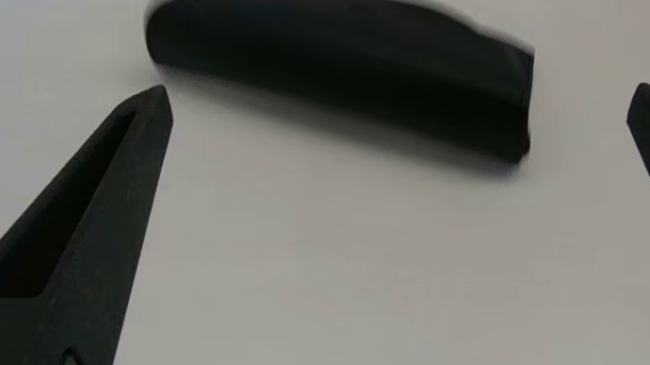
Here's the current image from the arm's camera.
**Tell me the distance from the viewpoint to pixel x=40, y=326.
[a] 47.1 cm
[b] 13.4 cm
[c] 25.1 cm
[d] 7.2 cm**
[d]

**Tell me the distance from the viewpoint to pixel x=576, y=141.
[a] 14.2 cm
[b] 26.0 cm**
[b]

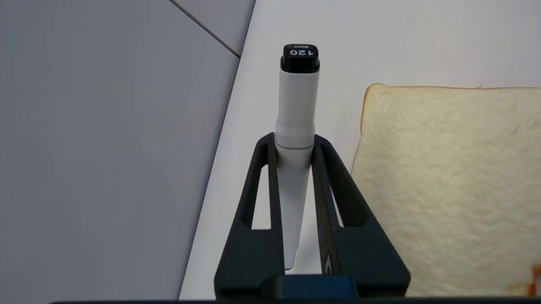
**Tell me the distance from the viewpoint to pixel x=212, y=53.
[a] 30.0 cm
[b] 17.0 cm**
[a]

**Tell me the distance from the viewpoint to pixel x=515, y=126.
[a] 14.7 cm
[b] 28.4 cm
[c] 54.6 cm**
[a]

